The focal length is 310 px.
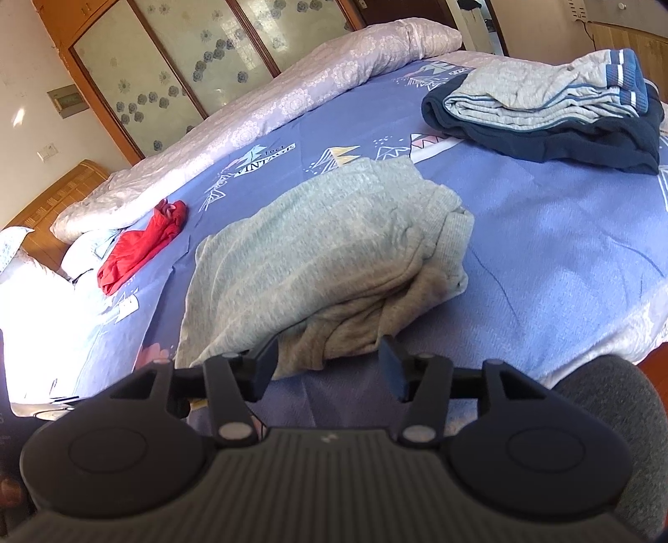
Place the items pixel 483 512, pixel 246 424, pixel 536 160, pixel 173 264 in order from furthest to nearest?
pixel 173 264, pixel 536 160, pixel 246 424, pixel 483 512

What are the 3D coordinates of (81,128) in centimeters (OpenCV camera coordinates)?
(-179.6, -103.8, 159.4)

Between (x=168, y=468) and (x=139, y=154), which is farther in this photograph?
(x=139, y=154)

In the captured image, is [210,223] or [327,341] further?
[210,223]

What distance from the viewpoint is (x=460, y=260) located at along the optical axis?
0.19 metres

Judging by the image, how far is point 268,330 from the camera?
0.20 metres

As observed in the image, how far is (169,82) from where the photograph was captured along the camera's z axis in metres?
1.81

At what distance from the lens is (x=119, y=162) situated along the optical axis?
1947 mm

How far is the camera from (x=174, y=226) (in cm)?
63.4

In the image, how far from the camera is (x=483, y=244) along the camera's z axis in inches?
8.78

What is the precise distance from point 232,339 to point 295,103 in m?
0.84

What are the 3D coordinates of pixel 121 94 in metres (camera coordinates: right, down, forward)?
(-1.598, -1.366, 1.774)

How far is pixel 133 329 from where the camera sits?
0.43m

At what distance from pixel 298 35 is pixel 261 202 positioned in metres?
1.96

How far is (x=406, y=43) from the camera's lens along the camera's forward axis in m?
0.76

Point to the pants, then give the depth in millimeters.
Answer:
(317, 259), 217 millimeters

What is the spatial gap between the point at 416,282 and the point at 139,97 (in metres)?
2.58

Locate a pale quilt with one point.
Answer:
(266, 99)

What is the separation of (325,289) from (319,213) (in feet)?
0.35

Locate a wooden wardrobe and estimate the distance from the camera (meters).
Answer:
(99,67), 1.574 meters
